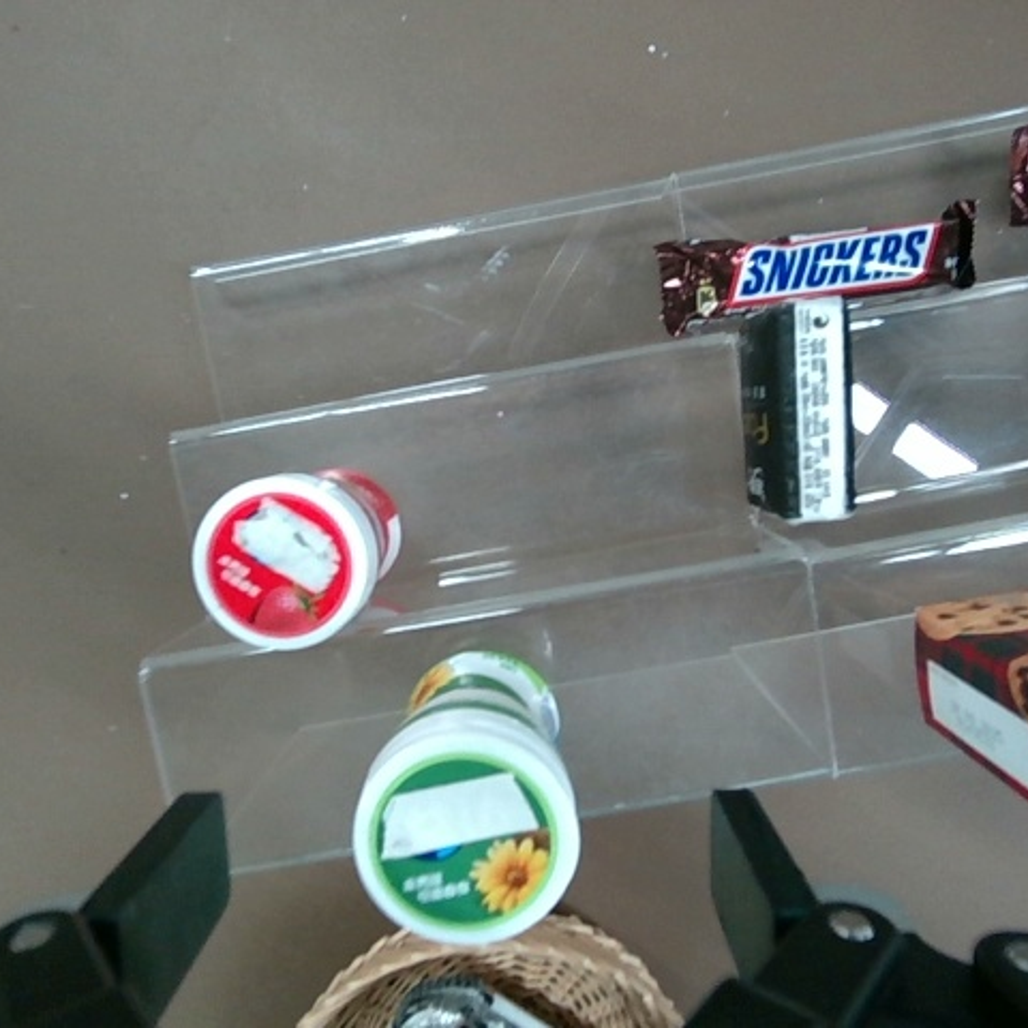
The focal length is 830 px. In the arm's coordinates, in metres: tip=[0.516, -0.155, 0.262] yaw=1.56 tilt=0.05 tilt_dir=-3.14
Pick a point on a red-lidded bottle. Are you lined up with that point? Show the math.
Red-lidded bottle: pixel (290, 560)
Spot straight below the gripper: (486, 710)
Offset right in the picture ~ -0.062 m
Offset up in the picture ~ 0.033 m
Picture right, in the arm's axes = (cos(yaw), sin(yaw)) = (cos(1.56), sin(1.56)) = (0.011, 1.000)
Picture up, in the arm's axes = (-sin(yaw), cos(yaw)) = (-1.000, 0.011)
Move = offset right * picture right + offset up * picture up = -0.062 * (0.011, 1.000) + 0.033 * (-1.000, 0.011) = (-0.034, -0.062) m
New position = tip + move = (0.516, -0.155) + (-0.034, -0.062) = (0.482, -0.217) m
Distance to move = sqrt((-0.034)**2 + (-0.062)**2) = 0.071 m
Lined up (within 0.02 m)? 0.071 >= 0.02, so no
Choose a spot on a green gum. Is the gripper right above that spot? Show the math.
Green gum: pixel (470, 823)
Spot straight below the gripper: (486, 710)
Offset right in the picture ~ -0.004 m
Offset up in the picture ~ -0.023 m
Picture right, in the arm's axes = (cos(yaw), sin(yaw)) = (cos(1.56), sin(1.56)) = (0.011, 1.000)
Picture up, in the arm's axes = (-sin(yaw), cos(yaw)) = (-1.000, 0.011)
Move = offset right * picture right + offset up * picture up = -0.004 * (0.011, 1.000) + (-0.023) * (-1.000, 0.011) = (0.023, -0.004) m
New position = tip + move = (0.516, -0.155) + (0.023, -0.004) = (0.539, -0.159) m
Distance to move = sqrt(0.023**2 + (-0.004)**2) = 0.023 m
Lined up (within 0.02 m)? 0.023 >= 0.02, so no
